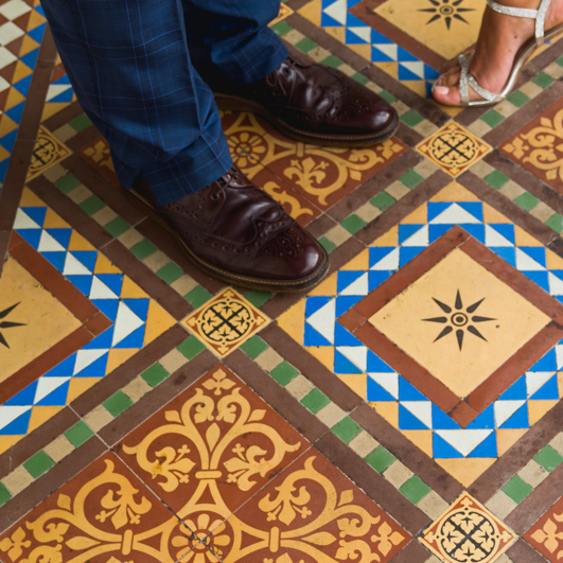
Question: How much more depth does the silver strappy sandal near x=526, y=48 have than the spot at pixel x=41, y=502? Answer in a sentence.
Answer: It's 0.9 feet farther away.

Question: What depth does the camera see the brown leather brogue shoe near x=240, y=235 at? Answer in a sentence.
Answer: The depth is 4.9 feet.

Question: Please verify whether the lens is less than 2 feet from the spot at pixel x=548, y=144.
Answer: No

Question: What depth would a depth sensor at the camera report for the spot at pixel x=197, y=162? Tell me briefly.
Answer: Roughly 4.8 feet from the viewpoint.

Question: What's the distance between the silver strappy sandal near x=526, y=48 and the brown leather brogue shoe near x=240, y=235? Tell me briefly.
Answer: About 1.5 feet apart.

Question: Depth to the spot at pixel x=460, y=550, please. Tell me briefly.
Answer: Maybe 4.4 feet.

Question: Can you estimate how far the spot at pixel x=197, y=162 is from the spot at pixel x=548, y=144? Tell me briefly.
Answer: Looks like 1.5 feet.

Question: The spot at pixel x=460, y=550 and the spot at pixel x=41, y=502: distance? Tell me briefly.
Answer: roughly 1.5 feet

